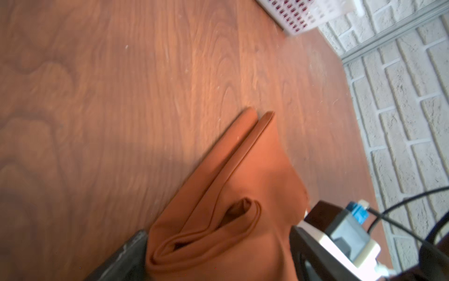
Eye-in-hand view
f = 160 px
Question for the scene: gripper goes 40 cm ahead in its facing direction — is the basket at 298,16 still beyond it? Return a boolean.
False

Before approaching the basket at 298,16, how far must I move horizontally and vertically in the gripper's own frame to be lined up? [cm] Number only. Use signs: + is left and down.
(-13.3, -15.0)

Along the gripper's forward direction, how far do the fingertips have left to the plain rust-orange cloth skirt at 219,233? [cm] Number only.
0.7

